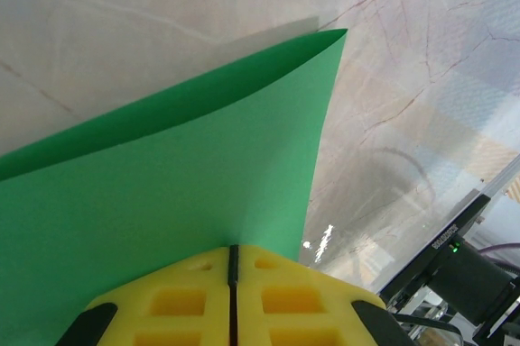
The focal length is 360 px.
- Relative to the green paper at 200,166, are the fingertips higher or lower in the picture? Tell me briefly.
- The fingertips are lower in the picture.
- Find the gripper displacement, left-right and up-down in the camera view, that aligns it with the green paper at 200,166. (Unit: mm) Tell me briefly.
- 6 millimeters to the left and 38 millimeters up, roughly.
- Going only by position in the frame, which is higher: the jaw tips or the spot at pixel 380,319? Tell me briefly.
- The jaw tips are higher in the frame.
